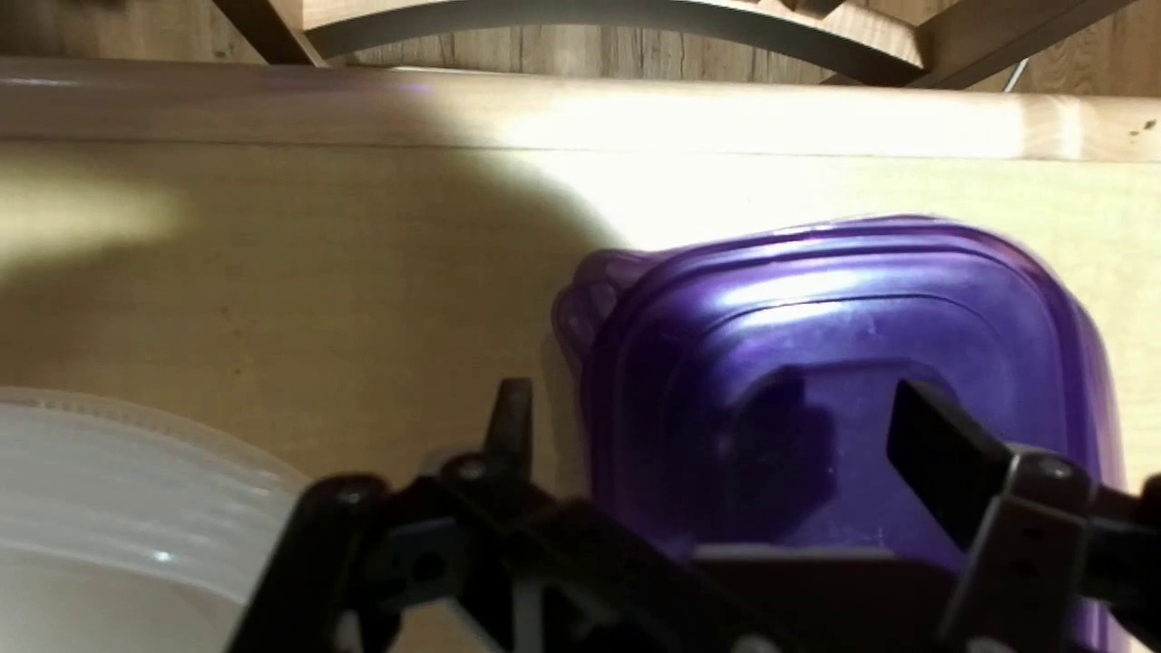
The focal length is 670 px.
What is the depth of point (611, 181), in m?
0.23
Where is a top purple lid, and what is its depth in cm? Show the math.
Location: (862, 426)
Edges: (586, 434), (1107, 368)
Size in the image = √((1107 - 586)² + (434 - 368)²) = 525 px
True size ≈ 17.9 cm
Distance = focal length × true size / size in the image = 670 × 17.9 / 525 = 22.8 cm
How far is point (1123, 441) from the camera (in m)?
0.27
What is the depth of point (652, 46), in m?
0.94
